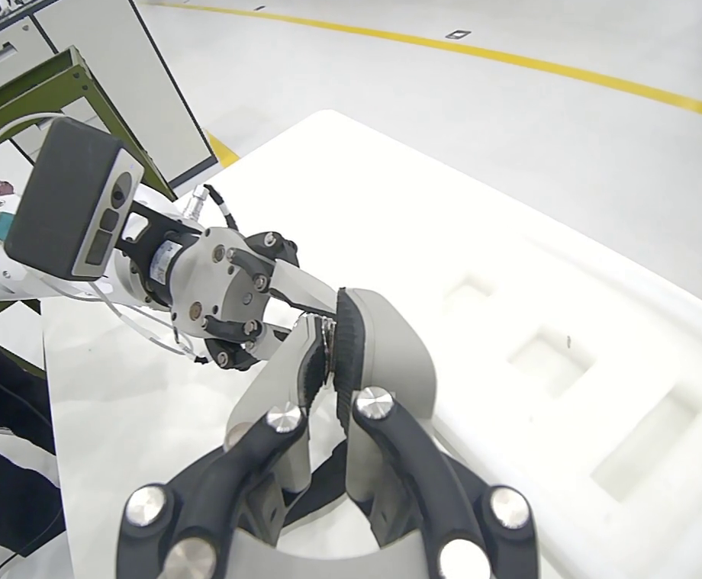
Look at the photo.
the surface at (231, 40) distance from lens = 332.0 cm.
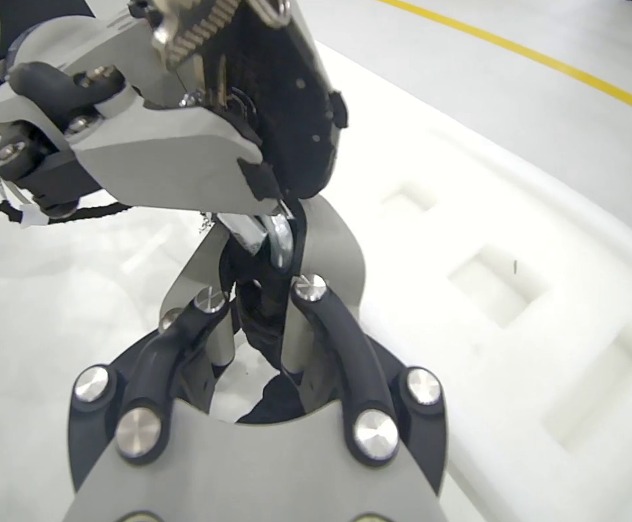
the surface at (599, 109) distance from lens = 132.2 cm.
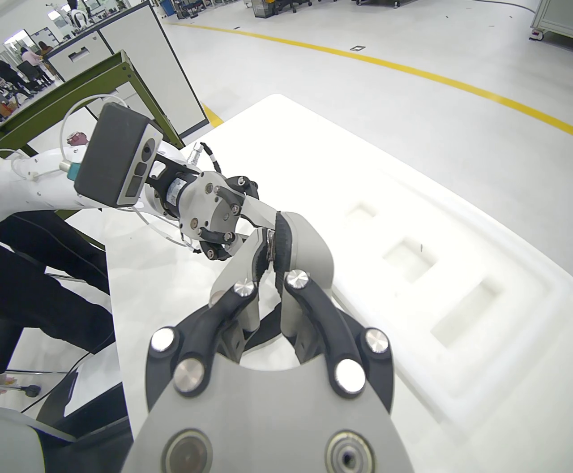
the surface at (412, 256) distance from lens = 26.8 cm.
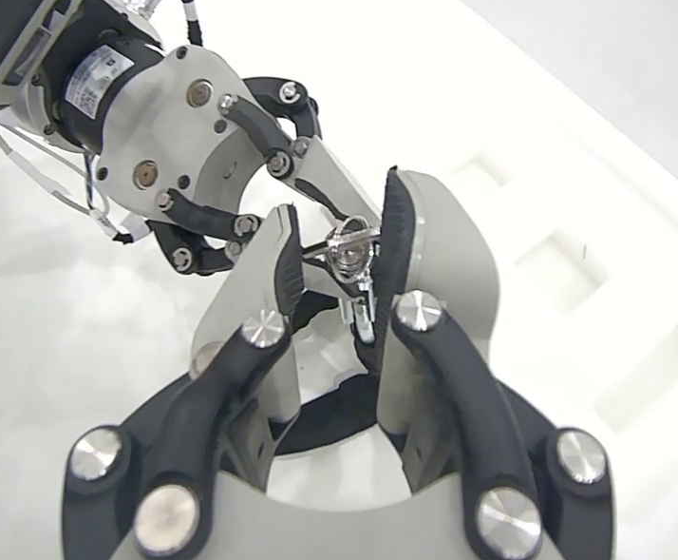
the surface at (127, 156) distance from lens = 20.1 cm.
